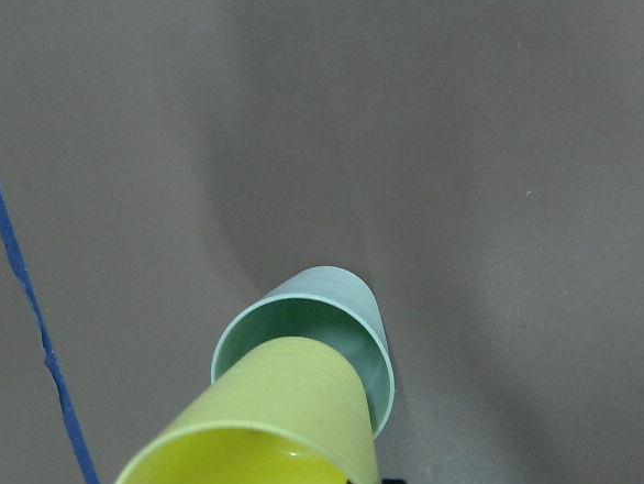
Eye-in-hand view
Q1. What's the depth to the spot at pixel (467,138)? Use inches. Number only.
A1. 10.3

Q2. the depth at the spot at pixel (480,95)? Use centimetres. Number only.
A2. 25.5

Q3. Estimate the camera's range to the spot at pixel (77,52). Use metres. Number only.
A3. 0.281

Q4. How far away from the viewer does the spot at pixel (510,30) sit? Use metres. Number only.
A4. 0.247

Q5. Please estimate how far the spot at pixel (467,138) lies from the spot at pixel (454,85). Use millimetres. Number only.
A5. 28

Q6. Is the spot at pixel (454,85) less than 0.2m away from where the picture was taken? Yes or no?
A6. no

